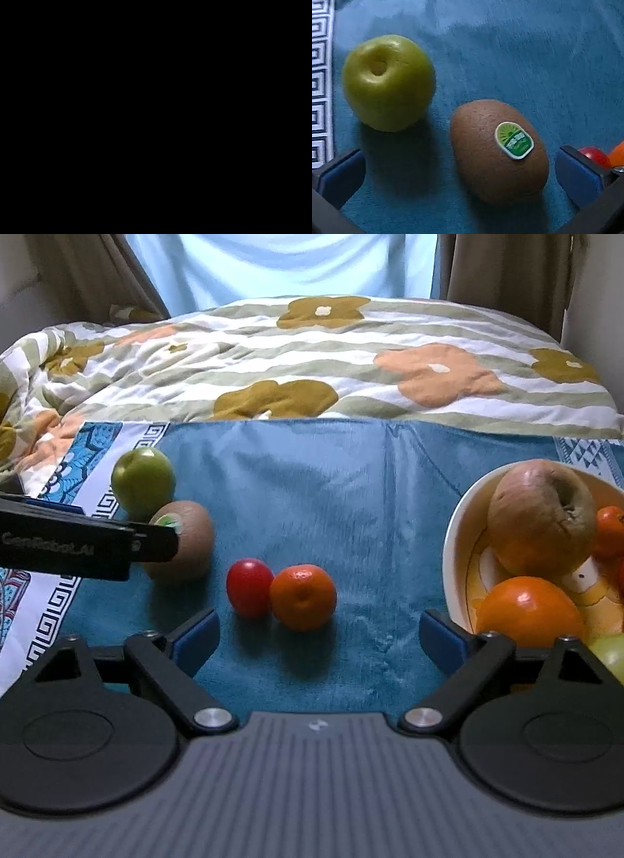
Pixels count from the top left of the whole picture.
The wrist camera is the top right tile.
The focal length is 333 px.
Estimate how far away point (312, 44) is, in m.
0.227
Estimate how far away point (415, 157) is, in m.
0.193
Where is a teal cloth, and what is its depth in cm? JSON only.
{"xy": [556, 44], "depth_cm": 26.0}
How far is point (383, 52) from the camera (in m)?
0.174
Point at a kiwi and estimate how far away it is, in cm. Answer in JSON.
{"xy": [489, 160], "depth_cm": 14.6}
